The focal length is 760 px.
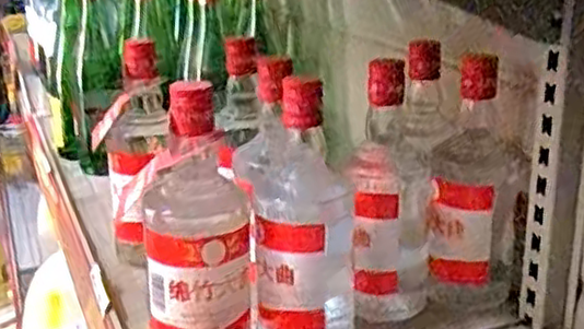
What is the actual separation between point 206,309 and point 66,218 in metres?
0.498

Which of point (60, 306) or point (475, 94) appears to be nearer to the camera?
point (475, 94)

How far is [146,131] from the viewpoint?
0.726 meters

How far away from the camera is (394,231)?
0.625m

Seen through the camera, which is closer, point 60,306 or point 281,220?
point 281,220

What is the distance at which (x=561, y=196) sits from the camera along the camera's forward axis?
596 mm

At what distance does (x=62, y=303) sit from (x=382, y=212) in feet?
1.874

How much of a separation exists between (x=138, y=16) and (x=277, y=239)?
0.596 metres

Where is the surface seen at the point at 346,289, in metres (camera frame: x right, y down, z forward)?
(0.045, 0.103, 0.627)

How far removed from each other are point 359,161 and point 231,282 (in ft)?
0.474

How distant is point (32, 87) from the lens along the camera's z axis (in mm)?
1636

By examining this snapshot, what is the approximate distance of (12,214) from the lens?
1.972 m

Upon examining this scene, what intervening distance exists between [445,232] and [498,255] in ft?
0.182

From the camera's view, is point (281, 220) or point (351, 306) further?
point (351, 306)

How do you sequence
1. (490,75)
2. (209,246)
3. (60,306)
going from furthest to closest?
(60,306)
(490,75)
(209,246)

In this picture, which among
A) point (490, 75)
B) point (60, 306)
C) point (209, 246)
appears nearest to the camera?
point (209, 246)

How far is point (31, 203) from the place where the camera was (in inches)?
77.06

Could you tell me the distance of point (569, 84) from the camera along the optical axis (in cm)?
56.3

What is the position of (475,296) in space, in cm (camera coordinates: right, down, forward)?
(16.2, 11.7, 66.2)

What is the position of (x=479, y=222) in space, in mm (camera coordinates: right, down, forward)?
(158, 49, 633)

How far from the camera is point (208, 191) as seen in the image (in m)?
0.557

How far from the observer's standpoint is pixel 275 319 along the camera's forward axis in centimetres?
57.4

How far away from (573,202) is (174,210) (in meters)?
0.312
